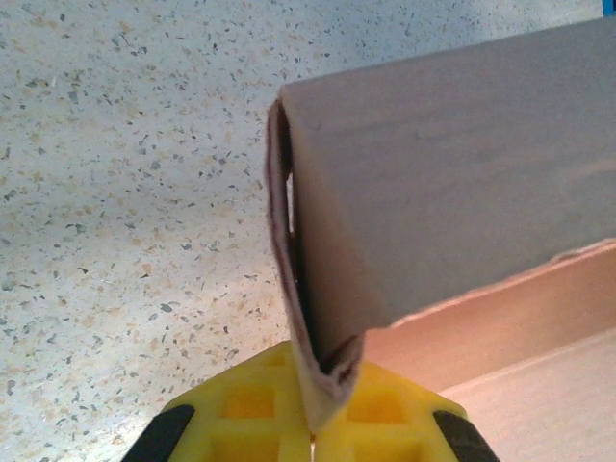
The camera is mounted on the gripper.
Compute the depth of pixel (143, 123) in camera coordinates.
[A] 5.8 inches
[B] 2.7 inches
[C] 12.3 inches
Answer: A
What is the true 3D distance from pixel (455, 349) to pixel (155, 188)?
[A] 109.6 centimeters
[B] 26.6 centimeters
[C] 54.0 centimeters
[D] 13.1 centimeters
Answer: D
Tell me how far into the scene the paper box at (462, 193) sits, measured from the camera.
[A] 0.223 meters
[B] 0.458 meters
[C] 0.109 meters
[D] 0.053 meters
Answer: D
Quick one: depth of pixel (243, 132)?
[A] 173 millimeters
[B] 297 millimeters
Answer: A
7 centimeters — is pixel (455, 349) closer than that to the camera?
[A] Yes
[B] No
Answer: B
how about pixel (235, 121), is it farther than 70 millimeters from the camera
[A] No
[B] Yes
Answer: B
